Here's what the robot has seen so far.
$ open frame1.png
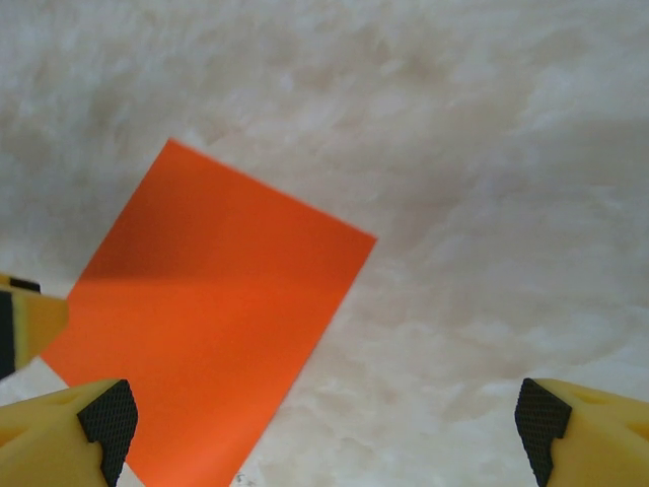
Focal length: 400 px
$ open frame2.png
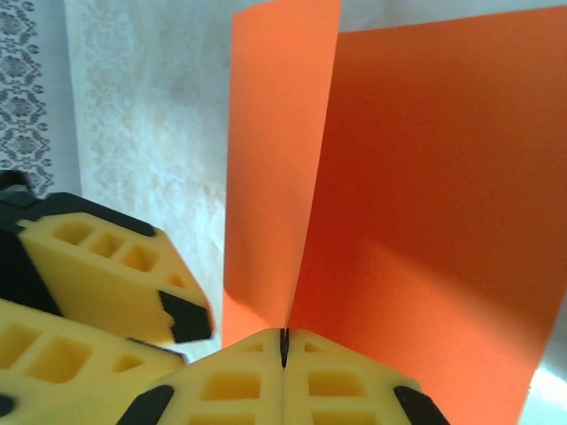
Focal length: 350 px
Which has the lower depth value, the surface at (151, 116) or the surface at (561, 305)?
the surface at (561, 305)
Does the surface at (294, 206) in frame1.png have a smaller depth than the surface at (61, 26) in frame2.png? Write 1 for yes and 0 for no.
1
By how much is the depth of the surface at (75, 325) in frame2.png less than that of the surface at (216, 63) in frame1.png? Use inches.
9.7 in
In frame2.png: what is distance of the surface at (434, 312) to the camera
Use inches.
~4.3 in
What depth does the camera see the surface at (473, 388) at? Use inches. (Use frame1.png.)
~8.2 in
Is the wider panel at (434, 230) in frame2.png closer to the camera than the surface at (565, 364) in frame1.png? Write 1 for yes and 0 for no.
1
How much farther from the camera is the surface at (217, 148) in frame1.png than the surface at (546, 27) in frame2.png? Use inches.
9.0 in
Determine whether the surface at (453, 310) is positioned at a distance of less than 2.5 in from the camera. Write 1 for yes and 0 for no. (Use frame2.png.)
0
